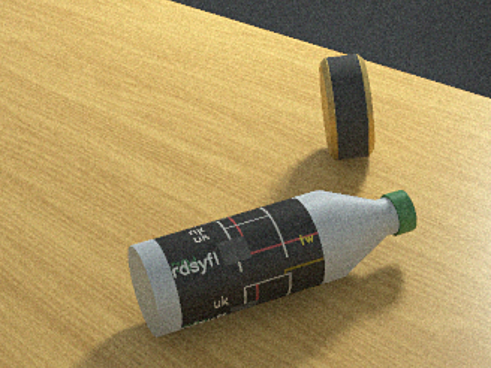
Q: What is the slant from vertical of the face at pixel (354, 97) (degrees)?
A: around 33°
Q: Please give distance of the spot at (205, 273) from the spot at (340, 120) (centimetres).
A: around 22.7 cm
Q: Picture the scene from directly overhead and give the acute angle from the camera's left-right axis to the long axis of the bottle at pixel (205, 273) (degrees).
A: around 23°
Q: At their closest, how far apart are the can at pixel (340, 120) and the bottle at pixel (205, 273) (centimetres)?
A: around 10.5 cm
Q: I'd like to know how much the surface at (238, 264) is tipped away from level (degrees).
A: around 60°
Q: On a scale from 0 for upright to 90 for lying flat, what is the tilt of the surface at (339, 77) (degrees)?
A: around 60°
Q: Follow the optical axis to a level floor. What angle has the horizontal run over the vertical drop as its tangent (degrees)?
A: around 63°
